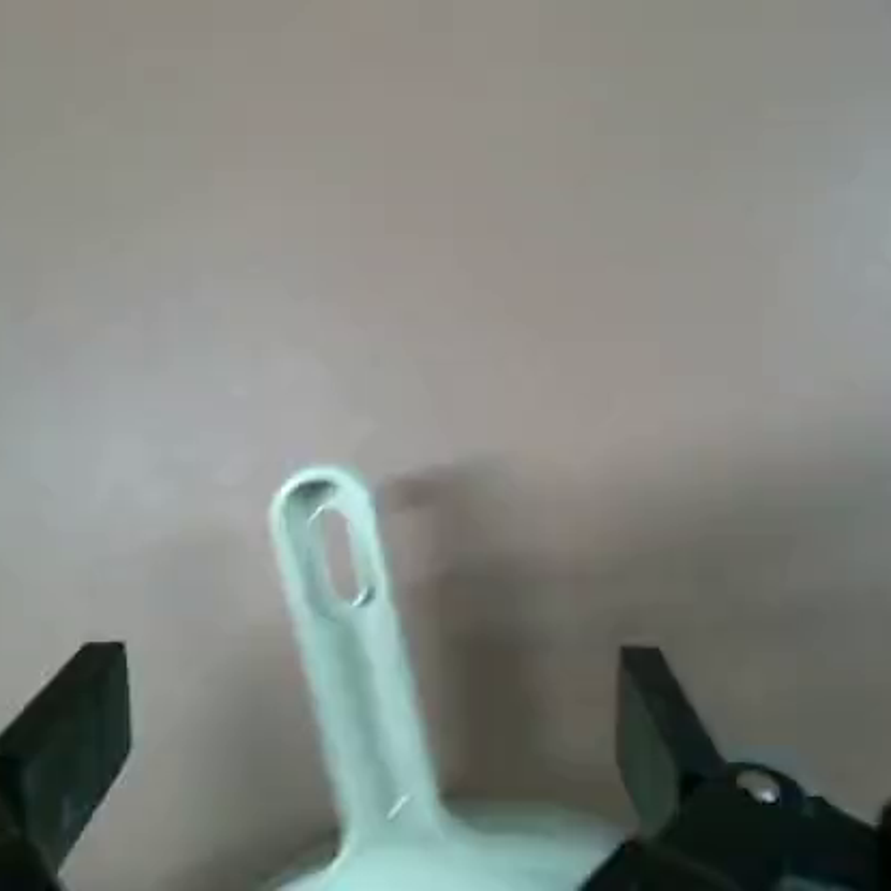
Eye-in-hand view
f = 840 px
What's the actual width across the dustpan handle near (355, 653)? roughly 35 millimeters
